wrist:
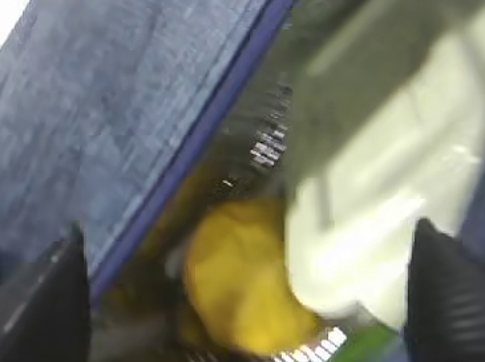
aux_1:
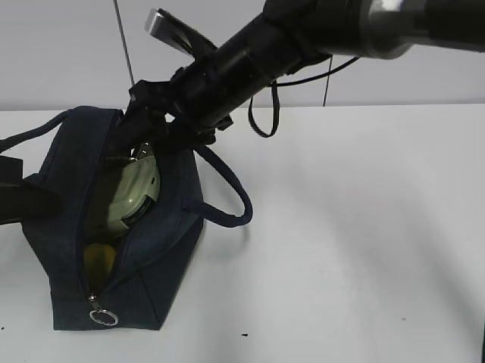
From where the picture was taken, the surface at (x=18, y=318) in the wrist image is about 9.0 cm away.
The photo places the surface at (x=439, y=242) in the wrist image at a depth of 11.0 cm.
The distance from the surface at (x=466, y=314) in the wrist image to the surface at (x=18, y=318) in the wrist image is 6.2 cm.
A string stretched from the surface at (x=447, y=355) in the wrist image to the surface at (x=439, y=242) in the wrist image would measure 1.8 cm.
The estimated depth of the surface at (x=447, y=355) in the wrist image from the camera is 10.1 cm.
